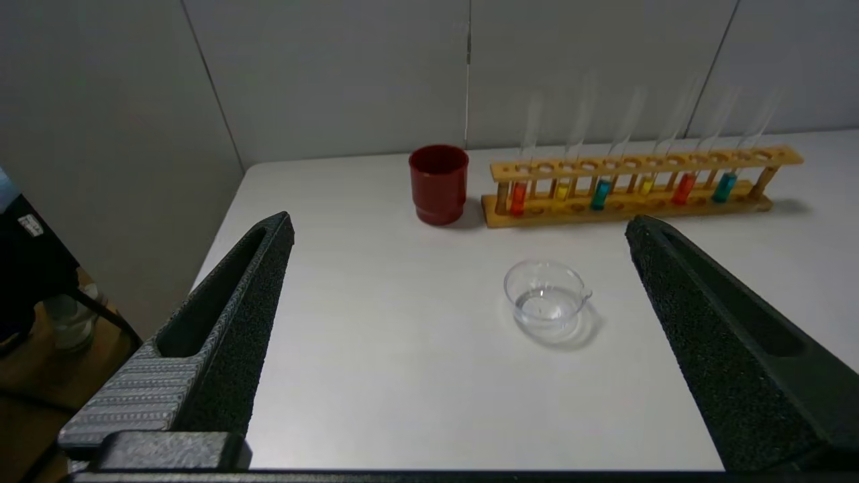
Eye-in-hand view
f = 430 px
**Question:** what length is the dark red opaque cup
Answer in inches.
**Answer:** approx. 4 inches

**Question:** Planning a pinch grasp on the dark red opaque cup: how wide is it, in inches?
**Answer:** approx. 3 inches

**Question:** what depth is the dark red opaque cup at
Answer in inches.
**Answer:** approx. 25 inches

